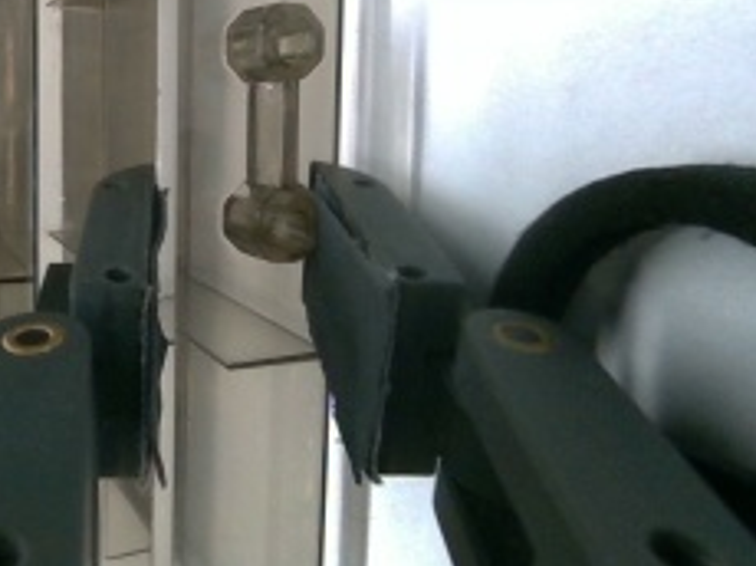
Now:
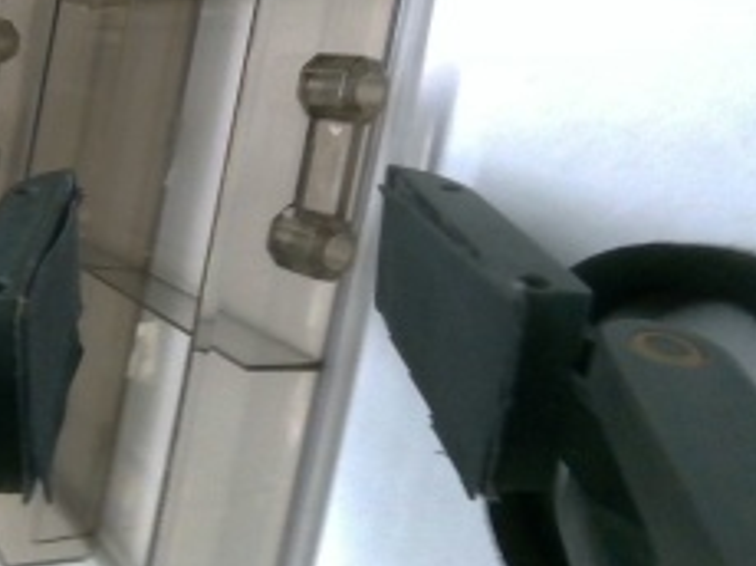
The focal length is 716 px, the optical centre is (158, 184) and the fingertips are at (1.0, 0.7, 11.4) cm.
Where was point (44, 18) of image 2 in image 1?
[25, 28]
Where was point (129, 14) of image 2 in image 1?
[108, 8]
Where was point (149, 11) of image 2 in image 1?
[131, 0]
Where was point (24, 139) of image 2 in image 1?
[27, 157]
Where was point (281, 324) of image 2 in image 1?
[261, 313]
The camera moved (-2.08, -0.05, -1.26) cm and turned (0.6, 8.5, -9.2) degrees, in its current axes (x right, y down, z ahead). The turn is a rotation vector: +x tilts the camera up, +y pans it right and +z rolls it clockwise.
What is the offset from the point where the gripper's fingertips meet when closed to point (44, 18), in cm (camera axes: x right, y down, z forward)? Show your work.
In image 1: (25, 28)
Lens distortion: small
With the camera's turn undone = (25, 28) rotated by (-0.6, -8.5, 9.2) degrees = (-60, 2)
Disparity in x = -60 - 44 = -104 px
Pixels from centre = -60 - 158 = -218 px
Depth = (focal length · move right - pixels from centre · move ahead) / disparity = (716 · (-2.08) - (-218) · (-1.26)) / (-104) = (-1489.28 - 274.68) / (-104) = -1763.96 / (-104) = 17.0 cm
Right of the camera = (x - centre x) · depth / focal length = (44 - 158) · 17.0 / 716 = -2.7 cm
Down from the camera = (y - centre y) · depth / focal length = (18 - 184) · 17.0 / 716 = -3.9 cm
Offset = (right, down, depth) - fingertips = (-2.7, -3.9, 17.0) - (1.0, 0.7, 11.4) = (-3.7, -4.6, 5.6) cm
Would the fingertips close on that exact spot? no
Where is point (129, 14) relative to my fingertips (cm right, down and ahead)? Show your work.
In image 1: (108, 8)
Lens distortion: small
With the camera's turn undone = (108, 8) rotated by (-0.6, -8.5, 9.2) degrees = (29, -2)
Disparity in x = 29 - 129 = -100 px
Pixels from centre = 29 - 158 = -129 px
Depth = (focal length · move right - pixels from centre · move ahead) / disparity = (716 · (-2.08) - (-129) · (-1.26)) / (-100) = (-1489.28 - 162.54) / (-100) = -1651.82 / (-100) = 16.5 cm
Right of the camera = (x - centre x) · depth / focal length = (129 - 158) · 16.5 / 716 = -0.7 cm
Down from the camera = (y - centre y) · depth / focal length = (14 - 184) · 16.5 / 716 = -3.9 cm
Offset = (right, down, depth) - fingertips = (-0.7, -3.9, 16.5) - (1.0, 0.7, 11.4) = (-1.7, -4.6, 5.1) cm
Would the fingertips close on that exact spot? no
